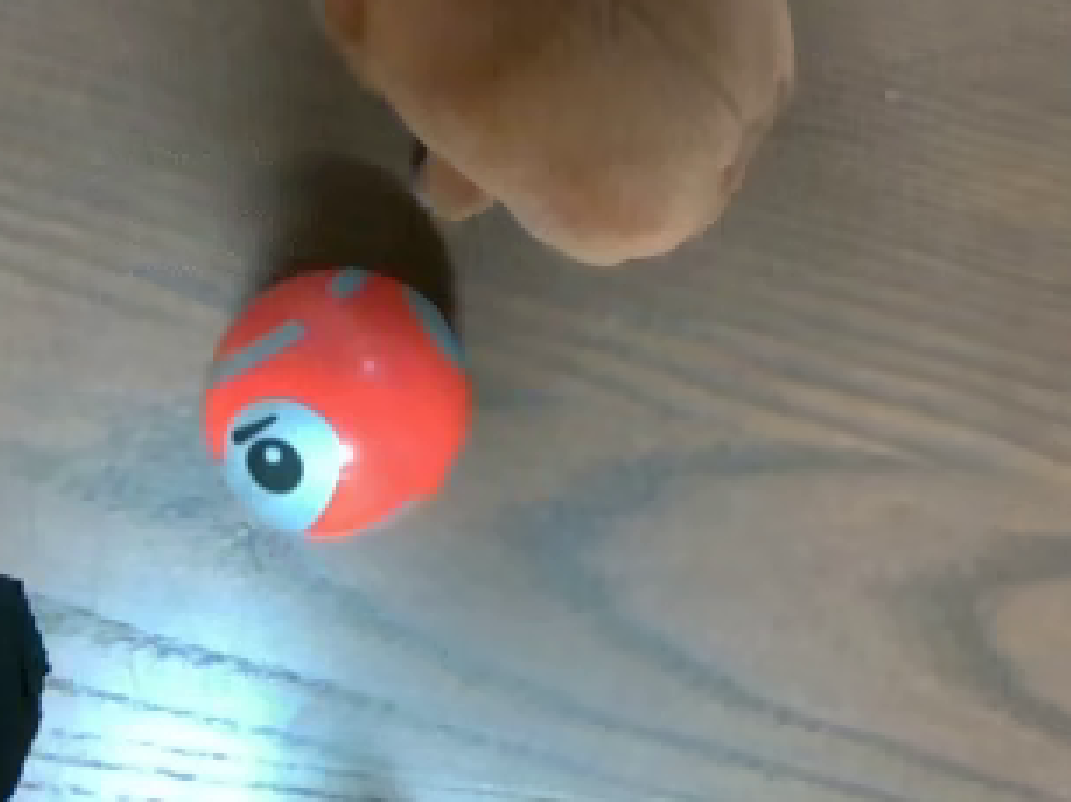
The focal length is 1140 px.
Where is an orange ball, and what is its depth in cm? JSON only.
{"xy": [334, 411], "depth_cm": 22.7}
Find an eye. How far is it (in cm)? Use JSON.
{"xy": [281, 460], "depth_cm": 22.9}
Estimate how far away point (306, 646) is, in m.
0.279
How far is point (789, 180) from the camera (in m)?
0.311
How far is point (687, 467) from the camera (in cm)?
30.0
